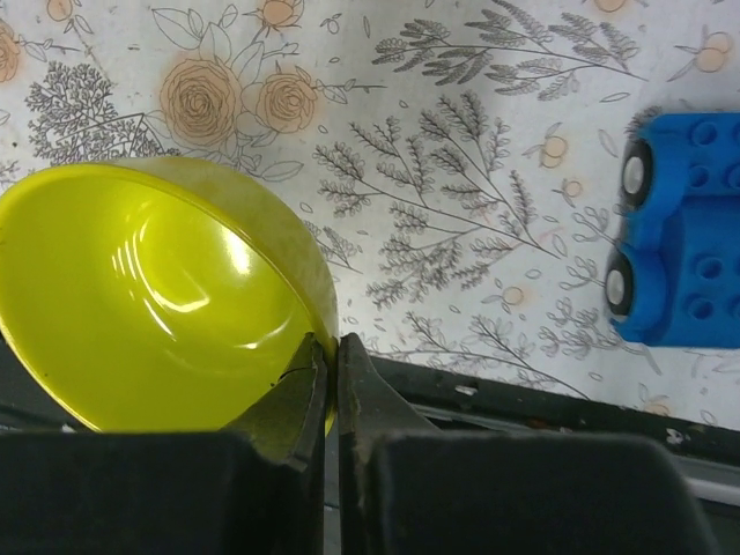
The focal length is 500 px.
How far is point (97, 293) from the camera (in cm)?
17.7
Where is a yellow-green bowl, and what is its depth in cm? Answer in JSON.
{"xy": [156, 278], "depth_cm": 18.5}
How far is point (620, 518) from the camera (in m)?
0.030
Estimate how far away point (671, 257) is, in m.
0.194
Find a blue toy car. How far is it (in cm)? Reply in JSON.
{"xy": [722, 168], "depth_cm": 19.2}
